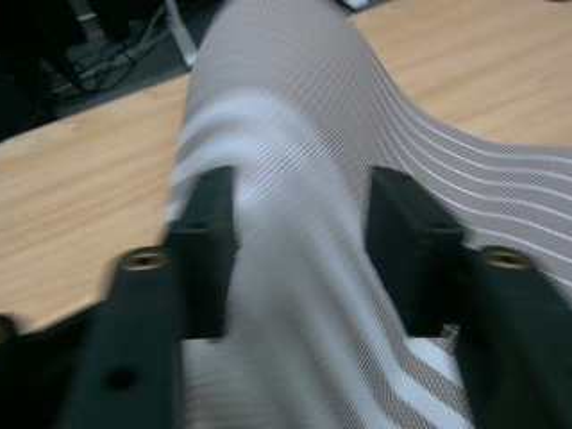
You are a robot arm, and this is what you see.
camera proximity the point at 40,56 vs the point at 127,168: The point at 127,168
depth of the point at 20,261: 9.6 inches
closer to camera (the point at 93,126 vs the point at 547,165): The point at 547,165
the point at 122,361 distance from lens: 2.1 inches
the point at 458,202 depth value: 9.5 inches
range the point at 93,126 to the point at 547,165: 13.4 inches
